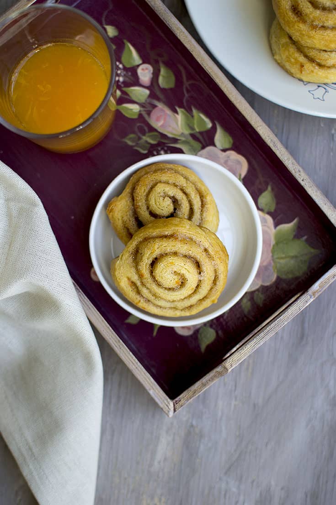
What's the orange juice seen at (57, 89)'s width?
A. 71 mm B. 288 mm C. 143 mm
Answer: A.
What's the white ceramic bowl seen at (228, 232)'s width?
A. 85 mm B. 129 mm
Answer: B.
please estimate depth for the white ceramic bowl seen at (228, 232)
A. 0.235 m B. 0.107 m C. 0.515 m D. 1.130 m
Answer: C.
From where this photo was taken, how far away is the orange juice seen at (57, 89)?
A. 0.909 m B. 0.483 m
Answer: B.
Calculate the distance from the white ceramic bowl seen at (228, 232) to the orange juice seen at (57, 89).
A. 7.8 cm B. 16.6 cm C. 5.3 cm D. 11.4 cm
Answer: B.
